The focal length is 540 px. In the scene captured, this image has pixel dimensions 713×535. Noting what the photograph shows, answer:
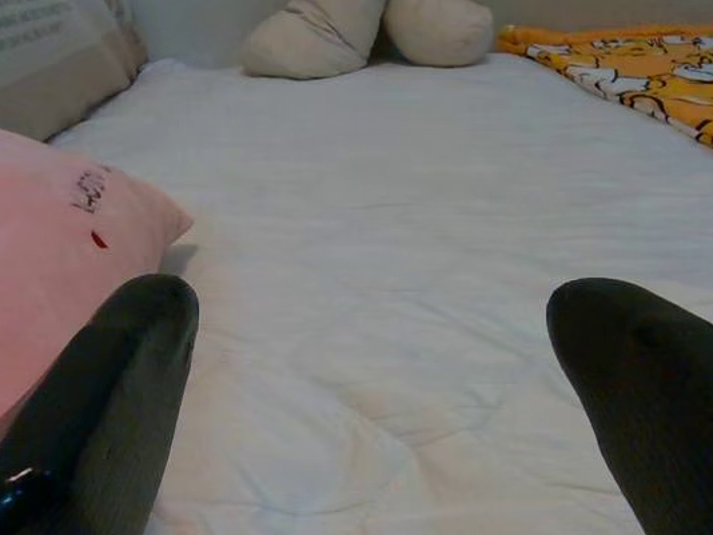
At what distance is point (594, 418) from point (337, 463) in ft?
0.60

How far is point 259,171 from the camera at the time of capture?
580mm

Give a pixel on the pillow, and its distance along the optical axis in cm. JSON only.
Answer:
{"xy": [0, 271], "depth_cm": 20.0}

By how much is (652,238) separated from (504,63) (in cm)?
66.6

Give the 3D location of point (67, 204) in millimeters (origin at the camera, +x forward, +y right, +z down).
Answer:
(264, -145, -31)

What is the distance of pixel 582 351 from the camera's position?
0.314 ft

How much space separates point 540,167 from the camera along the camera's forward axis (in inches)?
22.61

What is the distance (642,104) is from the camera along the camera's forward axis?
0.73m

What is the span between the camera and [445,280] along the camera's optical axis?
39.4cm

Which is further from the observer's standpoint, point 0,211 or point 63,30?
point 63,30

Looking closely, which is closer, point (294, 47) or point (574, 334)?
point (574, 334)

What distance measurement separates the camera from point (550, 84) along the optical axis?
2.833ft

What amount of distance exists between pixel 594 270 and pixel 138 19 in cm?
102.1

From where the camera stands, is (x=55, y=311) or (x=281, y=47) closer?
(x=55, y=311)

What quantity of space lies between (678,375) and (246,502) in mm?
210

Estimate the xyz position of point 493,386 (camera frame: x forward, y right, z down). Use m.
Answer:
(0.302, 0.075, 0.065)

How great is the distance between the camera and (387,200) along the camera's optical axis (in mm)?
513

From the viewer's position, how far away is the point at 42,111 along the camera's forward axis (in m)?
0.65
